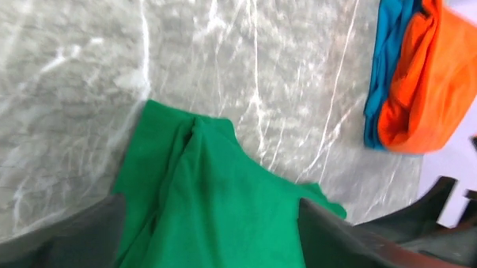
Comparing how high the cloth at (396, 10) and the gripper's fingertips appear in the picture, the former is higher.
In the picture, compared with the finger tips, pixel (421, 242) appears lower.
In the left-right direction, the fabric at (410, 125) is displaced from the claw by 239 mm to the right.
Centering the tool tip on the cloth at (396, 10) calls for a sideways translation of 232 mm to the right.
